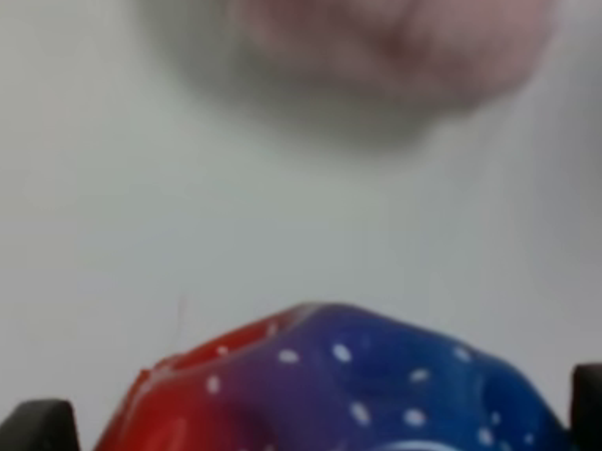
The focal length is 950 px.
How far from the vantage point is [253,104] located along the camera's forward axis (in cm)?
26.5

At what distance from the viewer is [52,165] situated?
0.857 ft

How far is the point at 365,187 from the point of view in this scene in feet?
0.88

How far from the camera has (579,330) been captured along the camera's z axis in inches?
10.83

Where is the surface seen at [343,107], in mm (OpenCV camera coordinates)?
(12, -33, 267)

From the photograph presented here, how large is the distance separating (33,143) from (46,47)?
26 mm

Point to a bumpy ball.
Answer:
(341, 447)

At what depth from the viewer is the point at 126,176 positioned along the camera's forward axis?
263 mm

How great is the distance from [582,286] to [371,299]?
6.0 centimetres

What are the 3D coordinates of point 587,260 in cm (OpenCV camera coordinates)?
(8.1, 1.0, 27.5)

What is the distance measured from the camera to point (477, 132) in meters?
0.27

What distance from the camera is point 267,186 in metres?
0.27

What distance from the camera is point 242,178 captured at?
26.6 centimetres

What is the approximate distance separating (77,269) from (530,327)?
0.420 ft

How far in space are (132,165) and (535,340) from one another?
12.3 centimetres
